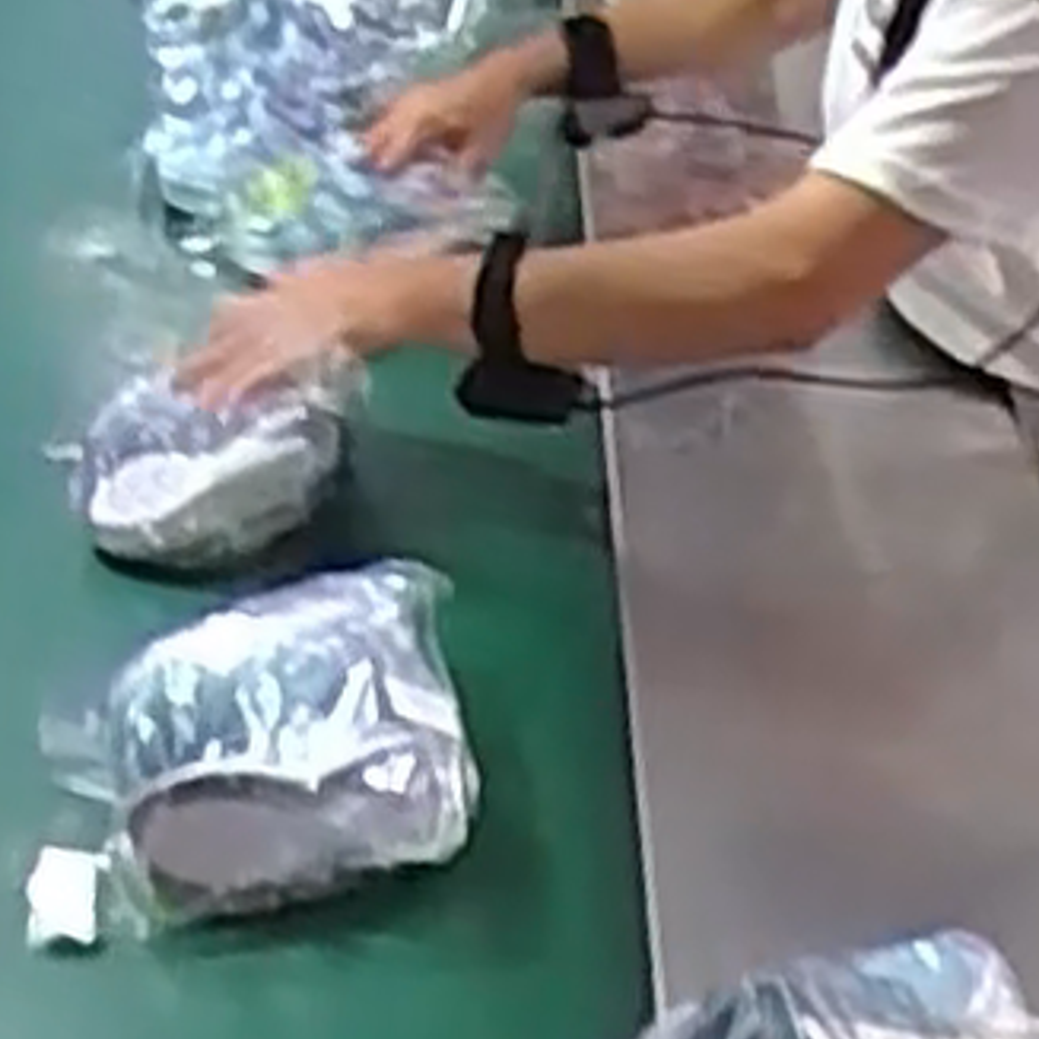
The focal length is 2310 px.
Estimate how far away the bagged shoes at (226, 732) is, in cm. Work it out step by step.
Edge pixels: (28, 876), (482, 785)
True span ~ 22.3 cm
Apparent span = sqrt((482 - 28)**2 + (876 - 785)**2) = 463 px
Depth = focal length * true span / apparent span = 2310 * 22.3 / 463 = 111.3 cm
